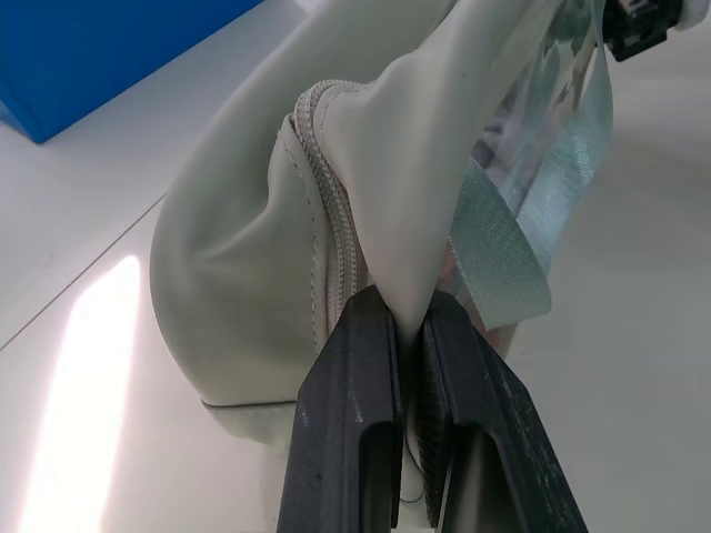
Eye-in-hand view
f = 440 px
- true distance the spot at (414, 310) to the spot at (318, 277): 1.2 in.
- nearer to lens (the spot at (139, 446) / the spot at (334, 288)): The spot at (334, 288).
- extra depth of the spot at (318, 277) over the spot at (423, 179): 1.0 in.
